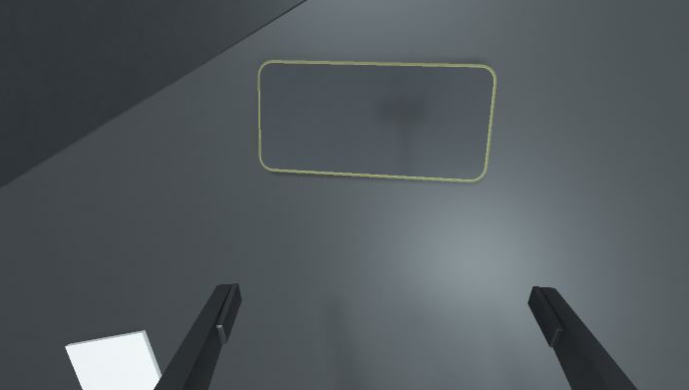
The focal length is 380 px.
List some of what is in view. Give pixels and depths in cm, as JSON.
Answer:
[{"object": "tile", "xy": [116, 374], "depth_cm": 31.8}, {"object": "phone", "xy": [376, 119], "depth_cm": 24.0}]

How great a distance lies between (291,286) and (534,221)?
176 mm

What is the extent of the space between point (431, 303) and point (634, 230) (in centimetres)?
13.9

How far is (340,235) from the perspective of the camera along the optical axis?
0.883ft

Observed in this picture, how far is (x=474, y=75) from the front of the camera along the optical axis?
22.7cm

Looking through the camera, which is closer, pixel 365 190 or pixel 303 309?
pixel 365 190

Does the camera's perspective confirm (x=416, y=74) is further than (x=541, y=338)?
No

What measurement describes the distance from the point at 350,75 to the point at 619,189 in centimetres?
18.5

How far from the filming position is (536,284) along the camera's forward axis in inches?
10.09

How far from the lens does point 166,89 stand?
26.5cm

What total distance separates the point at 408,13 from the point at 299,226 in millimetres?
158

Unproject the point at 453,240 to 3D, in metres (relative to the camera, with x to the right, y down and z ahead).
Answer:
(0.074, 0.031, 0.258)

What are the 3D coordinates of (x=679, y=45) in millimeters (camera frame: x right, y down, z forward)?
(195, -87, 215)

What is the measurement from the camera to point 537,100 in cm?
23.2

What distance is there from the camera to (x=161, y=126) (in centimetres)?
27.1

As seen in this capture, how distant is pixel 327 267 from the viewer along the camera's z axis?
0.276 m

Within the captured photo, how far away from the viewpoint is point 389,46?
23.8cm

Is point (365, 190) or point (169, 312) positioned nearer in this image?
point (365, 190)
